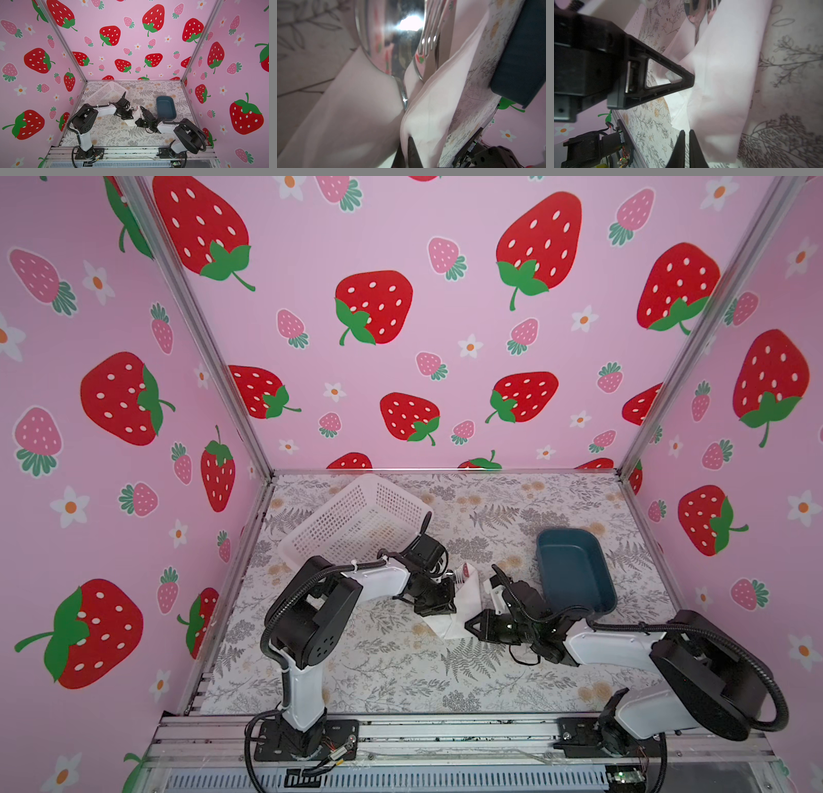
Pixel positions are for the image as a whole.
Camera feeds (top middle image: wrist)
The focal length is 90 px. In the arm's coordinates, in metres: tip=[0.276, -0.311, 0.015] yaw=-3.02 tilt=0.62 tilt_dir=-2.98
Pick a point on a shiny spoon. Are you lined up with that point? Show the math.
Shiny spoon: pixel (393, 36)
Spot straight below the gripper: (403, 138)
Gap right in the picture ~ -0.008 m
Gap up in the picture ~ 0.089 m
Picture right, in the arm's axes = (cos(yaw), sin(yaw)) = (cos(-3.02), sin(-3.02)) = (-0.993, -0.121)
Picture up, in the arm's axes = (-sin(yaw), cos(yaw)) = (0.121, -0.993)
Move = gap right * picture right + gap up * picture up = -0.008 * (-0.993, -0.121) + 0.089 * (0.121, -0.993) = (0.019, -0.087) m
Target = tip + move = (0.276, -0.311) + (0.019, -0.087) = (0.295, -0.398) m
Distance to move = sqrt(0.019**2 + (-0.087)**2) = 0.089 m
Lined up (within 0.02 m)? 0.089 >= 0.02, so no
